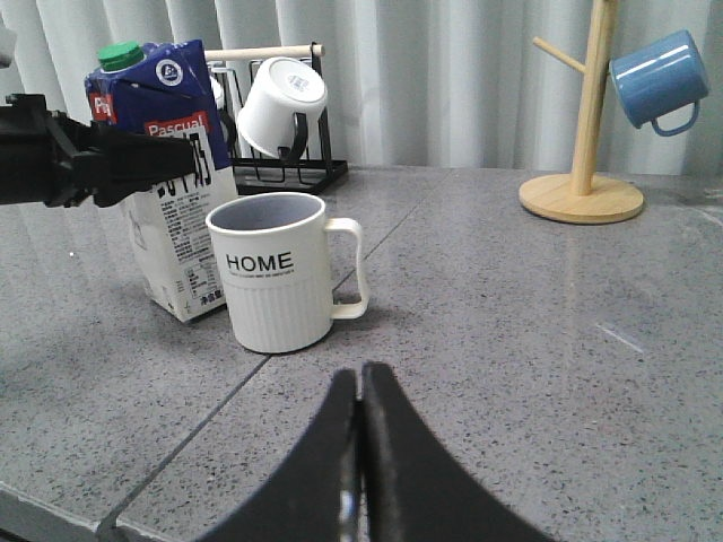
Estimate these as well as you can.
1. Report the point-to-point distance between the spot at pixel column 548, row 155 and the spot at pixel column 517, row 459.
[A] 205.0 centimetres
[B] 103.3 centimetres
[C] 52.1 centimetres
C
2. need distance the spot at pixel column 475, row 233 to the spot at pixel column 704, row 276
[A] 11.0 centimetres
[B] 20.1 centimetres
B
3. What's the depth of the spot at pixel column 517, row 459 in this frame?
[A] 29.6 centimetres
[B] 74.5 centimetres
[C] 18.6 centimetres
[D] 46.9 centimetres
A
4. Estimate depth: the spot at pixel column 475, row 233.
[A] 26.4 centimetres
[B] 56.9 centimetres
B
